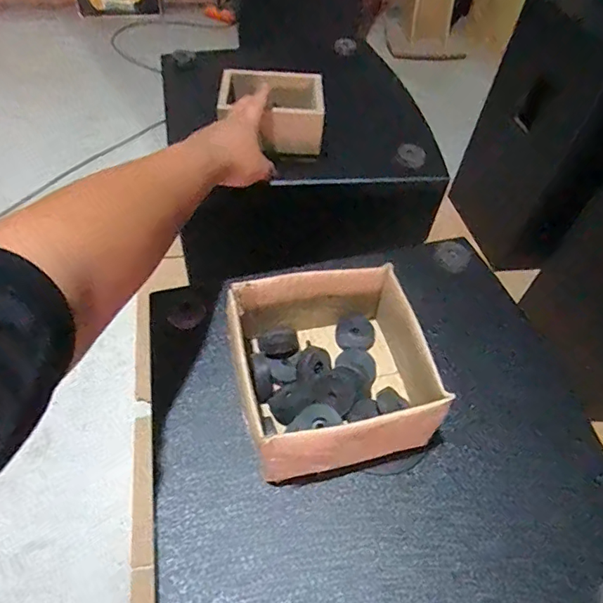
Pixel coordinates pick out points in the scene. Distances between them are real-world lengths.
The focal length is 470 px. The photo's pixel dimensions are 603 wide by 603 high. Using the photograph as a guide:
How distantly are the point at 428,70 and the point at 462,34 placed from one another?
0.644ft

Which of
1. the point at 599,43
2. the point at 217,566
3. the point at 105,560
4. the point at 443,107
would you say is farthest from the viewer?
the point at 443,107

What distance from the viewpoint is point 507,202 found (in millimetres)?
1342

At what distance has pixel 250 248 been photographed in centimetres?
74.4

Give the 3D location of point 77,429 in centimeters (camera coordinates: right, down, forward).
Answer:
(-50.2, 28.6, 106.6)

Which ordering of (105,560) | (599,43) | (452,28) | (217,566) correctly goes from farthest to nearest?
(452,28) → (599,43) → (105,560) → (217,566)

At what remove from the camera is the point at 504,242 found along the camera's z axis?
52.90 inches

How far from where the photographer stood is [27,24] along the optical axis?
1869 mm

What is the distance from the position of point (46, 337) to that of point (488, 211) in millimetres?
1372

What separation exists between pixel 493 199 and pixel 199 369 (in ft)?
3.905

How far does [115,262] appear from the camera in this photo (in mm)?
323

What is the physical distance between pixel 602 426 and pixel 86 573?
1200mm

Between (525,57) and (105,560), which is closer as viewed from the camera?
(105,560)

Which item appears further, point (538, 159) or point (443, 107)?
point (443, 107)

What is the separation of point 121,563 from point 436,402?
853 mm

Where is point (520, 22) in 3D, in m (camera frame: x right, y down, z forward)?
(0.545, -0.693, 1.182)

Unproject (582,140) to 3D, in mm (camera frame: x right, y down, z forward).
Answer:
(673, -386, 1138)

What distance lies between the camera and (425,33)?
6.753 ft

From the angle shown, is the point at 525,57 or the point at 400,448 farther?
the point at 525,57

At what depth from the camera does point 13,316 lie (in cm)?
23.2

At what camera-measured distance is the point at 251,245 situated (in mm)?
741

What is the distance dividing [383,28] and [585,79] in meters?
1.212

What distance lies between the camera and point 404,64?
7.076 ft
